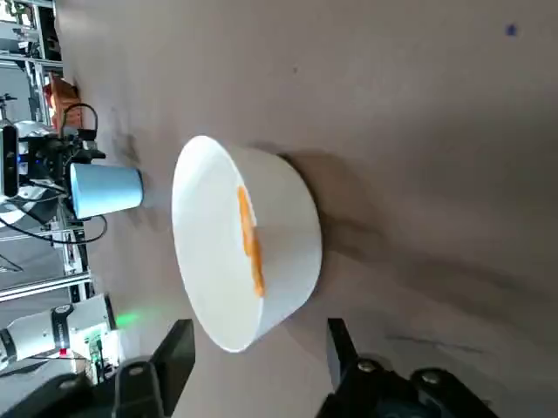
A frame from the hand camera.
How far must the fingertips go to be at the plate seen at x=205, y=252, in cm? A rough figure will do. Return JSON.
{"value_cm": 9}
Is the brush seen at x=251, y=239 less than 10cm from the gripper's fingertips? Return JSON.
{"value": true}
